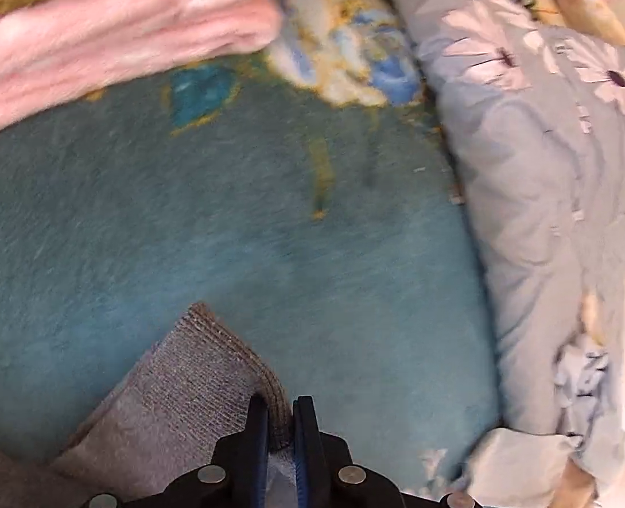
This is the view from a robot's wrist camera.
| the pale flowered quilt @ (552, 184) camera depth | 30.2 cm |
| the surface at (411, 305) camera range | 23.8 cm |
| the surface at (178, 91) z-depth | 16.6 cm |
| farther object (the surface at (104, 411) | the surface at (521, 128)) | the surface at (521, 128) |
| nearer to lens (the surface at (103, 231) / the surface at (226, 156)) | the surface at (103, 231) |
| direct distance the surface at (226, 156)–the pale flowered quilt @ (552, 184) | 32.1 cm |
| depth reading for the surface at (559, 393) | 32.0 cm |
